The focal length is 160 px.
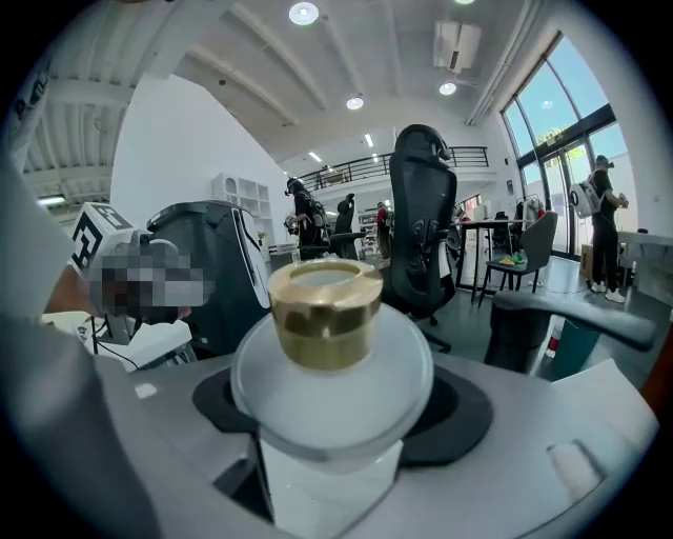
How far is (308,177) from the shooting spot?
18.102 feet

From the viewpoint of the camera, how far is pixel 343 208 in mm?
1542

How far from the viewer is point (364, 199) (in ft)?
17.187

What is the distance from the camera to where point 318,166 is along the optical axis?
5379mm

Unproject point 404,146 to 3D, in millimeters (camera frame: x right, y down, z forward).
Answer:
(266, -487, 502)

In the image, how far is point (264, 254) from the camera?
202.9 cm

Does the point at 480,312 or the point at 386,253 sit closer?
the point at 480,312

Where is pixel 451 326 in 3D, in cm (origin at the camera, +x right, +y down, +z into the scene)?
(83.3, 41.4, 96.2)

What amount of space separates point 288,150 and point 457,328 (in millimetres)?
7047

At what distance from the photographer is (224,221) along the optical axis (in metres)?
0.771

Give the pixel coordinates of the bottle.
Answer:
(328, 317)

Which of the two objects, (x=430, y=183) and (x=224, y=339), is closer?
(x=430, y=183)

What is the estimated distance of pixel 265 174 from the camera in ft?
8.415

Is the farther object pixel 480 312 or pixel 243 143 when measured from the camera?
pixel 243 143

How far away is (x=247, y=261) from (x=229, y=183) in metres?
1.672

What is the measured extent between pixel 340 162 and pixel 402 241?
234.23 inches

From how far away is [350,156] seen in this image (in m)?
4.935

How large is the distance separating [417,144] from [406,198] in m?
0.288
